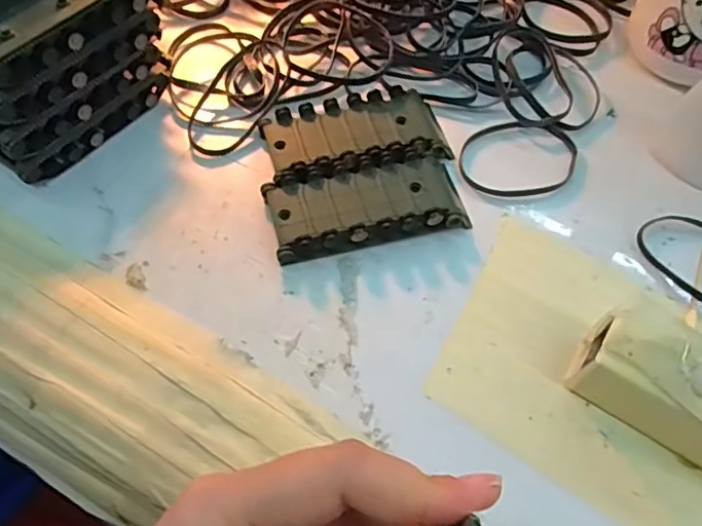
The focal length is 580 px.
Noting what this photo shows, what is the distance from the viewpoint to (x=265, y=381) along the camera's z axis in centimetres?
24.6

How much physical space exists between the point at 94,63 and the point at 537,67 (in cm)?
24.9

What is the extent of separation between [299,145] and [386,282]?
8.5 cm

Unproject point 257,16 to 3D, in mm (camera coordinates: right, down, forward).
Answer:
(-59, -155, 367)

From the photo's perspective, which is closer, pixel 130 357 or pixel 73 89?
pixel 130 357

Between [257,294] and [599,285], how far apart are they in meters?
0.16

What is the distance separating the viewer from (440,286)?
27.5 cm

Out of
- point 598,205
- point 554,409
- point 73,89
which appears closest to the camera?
point 554,409

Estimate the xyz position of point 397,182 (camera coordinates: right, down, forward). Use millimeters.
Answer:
(23, -40, 289)

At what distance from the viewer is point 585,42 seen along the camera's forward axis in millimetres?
376

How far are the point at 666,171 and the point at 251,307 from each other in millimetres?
234

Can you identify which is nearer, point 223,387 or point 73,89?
point 223,387

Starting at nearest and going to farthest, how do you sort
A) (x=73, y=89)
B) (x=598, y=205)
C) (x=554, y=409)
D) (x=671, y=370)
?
(x=671, y=370), (x=554, y=409), (x=73, y=89), (x=598, y=205)

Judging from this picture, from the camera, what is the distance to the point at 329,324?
0.860 ft

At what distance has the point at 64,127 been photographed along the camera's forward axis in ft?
0.93

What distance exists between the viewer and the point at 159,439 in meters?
0.23

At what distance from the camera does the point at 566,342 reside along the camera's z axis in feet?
0.86

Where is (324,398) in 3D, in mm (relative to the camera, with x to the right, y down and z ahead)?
(-11, 57, 245)

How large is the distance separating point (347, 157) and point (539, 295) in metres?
0.12

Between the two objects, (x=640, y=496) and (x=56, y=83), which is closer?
(x=640, y=496)

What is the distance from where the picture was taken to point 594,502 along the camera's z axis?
0.23m

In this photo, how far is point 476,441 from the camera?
24.0 cm

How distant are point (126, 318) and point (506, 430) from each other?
168 millimetres
